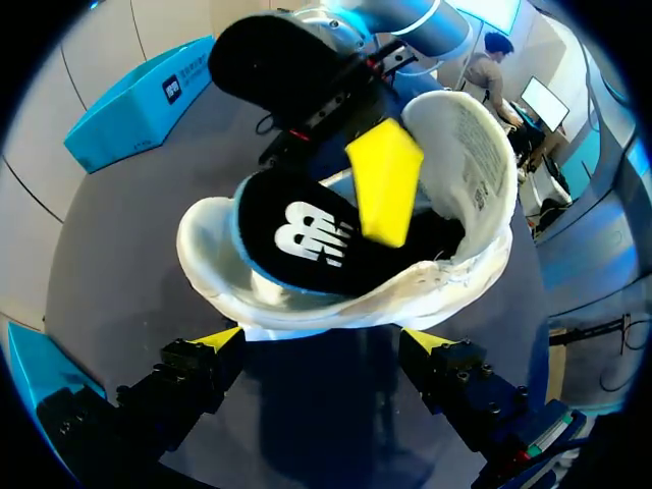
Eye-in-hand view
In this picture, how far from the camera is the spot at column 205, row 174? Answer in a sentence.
The spot at column 205, row 174 appears at a camera distance of 24.5 cm.
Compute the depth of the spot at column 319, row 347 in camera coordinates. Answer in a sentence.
The depth of the spot at column 319, row 347 is 17.4 cm.
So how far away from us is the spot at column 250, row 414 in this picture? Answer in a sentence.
From where the picture was taken, the spot at column 250, row 414 is about 14.4 cm away.
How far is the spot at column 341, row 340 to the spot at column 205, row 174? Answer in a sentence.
The estimated distance from the spot at column 205, row 174 to the spot at column 341, row 340 is 26.0 cm.
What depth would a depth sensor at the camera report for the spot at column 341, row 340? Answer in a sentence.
In this image, the depth of the spot at column 341, row 340 is roughly 17.7 cm.
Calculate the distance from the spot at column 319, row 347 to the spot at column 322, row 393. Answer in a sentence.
Taking depth into account, the spot at column 319, row 347 and the spot at column 322, row 393 are 4.3 cm apart.
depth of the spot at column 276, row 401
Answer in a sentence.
The camera sees the spot at column 276, row 401 at a depth of 15.2 cm.
